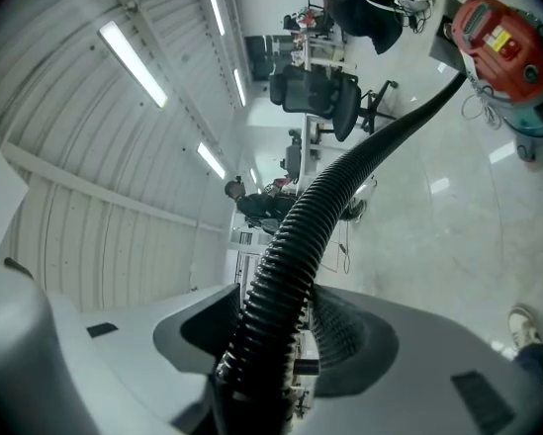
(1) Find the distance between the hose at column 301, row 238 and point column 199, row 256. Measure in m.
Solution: It comes to 3.86 m.
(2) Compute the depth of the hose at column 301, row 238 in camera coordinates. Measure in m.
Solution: It's roughly 0.10 m from the lens.
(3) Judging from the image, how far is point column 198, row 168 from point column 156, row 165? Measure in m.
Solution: roughly 1.15 m
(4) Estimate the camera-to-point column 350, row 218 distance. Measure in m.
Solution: That's 1.71 m.
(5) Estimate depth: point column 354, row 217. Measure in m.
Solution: Looks like 1.65 m.
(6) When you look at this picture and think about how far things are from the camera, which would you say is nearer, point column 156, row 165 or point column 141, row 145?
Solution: Should be point column 141, row 145.
